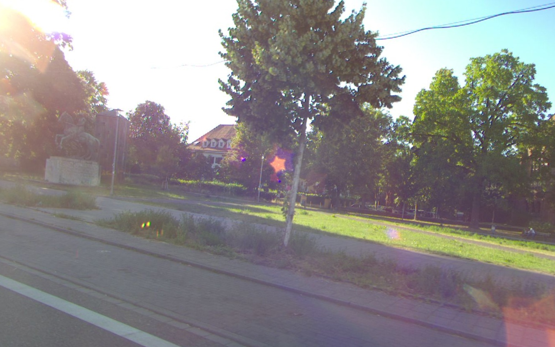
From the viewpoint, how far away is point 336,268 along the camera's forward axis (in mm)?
8190

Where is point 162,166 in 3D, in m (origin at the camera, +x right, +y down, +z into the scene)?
(-14.25, -0.74, 53.26)

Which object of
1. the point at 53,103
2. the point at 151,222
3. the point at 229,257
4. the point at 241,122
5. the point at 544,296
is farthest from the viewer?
the point at 53,103

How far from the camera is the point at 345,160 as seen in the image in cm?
4340

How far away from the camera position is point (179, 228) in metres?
10.4

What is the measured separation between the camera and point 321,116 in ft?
29.1

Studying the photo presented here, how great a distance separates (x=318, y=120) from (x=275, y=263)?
3079mm

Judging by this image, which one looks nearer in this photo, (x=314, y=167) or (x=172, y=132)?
(x=314, y=167)

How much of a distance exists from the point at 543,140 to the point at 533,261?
2838 centimetres

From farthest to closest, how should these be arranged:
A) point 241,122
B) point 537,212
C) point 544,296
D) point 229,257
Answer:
point 537,212, point 241,122, point 229,257, point 544,296

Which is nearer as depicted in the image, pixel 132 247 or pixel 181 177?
pixel 132 247

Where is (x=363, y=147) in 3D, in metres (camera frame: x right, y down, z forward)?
(9.54, -2.83, 45.26)

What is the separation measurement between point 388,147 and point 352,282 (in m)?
51.9

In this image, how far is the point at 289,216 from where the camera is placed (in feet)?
29.5

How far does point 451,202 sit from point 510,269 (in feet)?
166

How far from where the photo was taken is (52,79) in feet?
112

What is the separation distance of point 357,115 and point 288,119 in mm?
1475

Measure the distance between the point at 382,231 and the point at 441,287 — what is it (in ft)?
46.2

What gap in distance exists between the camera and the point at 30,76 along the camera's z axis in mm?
33049

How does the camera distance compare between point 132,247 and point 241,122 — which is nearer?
point 132,247

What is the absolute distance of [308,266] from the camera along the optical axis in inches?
301

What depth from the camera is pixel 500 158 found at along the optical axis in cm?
3497

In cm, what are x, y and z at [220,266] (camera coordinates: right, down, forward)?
(-105, 168, 767)
